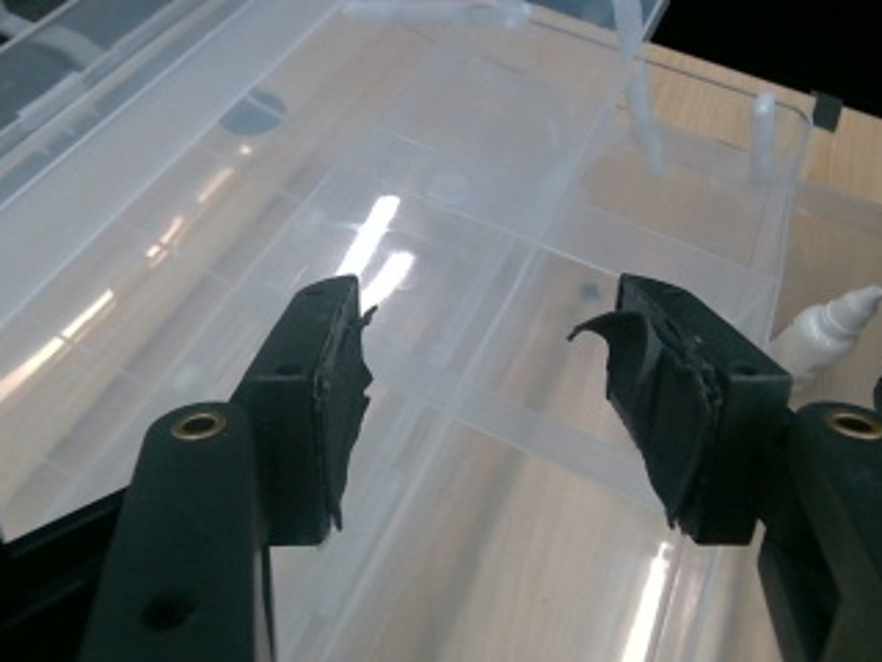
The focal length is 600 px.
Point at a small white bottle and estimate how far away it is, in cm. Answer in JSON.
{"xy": [814, 340], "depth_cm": 30.7}
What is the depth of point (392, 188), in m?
0.41
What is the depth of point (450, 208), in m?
0.41
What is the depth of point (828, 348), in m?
0.30
